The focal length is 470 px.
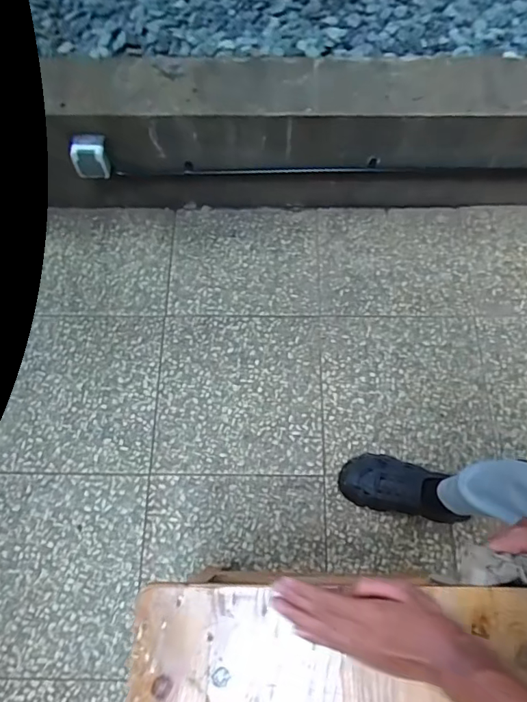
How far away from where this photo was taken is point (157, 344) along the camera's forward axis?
1189 millimetres

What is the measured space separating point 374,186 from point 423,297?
0.323 m

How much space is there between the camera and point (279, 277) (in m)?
1.253

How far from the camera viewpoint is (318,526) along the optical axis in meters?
1.030

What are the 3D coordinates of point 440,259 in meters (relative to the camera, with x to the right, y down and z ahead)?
(0.474, -0.245, 1.261)

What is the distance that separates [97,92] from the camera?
1070 millimetres

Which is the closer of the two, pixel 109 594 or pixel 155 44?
pixel 109 594

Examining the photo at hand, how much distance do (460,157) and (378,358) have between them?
0.535m

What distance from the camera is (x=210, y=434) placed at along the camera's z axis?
1105 mm

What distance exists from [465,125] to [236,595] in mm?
1068

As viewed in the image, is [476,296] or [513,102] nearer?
[513,102]

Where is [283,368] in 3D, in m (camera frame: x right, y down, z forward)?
(0.050, 0.043, 1.161)

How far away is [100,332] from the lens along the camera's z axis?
120.4 centimetres

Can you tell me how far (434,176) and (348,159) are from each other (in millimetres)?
240

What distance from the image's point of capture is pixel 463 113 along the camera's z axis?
3.432 ft

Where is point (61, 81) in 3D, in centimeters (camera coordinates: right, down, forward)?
(-46.3, -61.8, 107.7)

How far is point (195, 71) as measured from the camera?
108.5cm

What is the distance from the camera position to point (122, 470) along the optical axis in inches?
42.31

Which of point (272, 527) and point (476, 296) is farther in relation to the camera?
point (476, 296)

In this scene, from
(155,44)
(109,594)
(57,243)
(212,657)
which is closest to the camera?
(212,657)

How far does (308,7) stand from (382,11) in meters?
0.193

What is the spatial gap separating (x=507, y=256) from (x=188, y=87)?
0.916 m

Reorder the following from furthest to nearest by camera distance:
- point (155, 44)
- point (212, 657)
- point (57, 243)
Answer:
point (57, 243)
point (155, 44)
point (212, 657)
